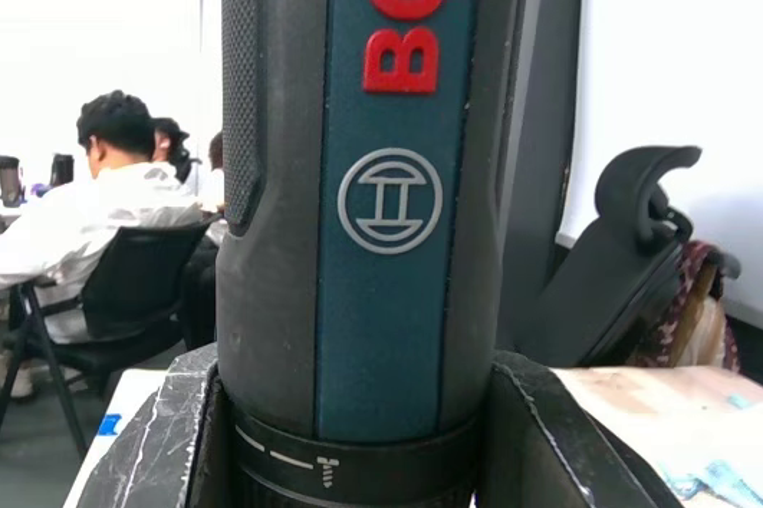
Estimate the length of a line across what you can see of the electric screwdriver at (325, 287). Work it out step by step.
Physical size ≈ 3.5 cm
Opposite edges: (218, 286), (495, 291)
Size in pixels = sqrt((495 - 218)^2 + (291 - 286)^2) = 277 px
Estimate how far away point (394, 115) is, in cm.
6.0
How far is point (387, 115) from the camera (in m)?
0.060
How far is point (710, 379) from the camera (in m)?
0.744
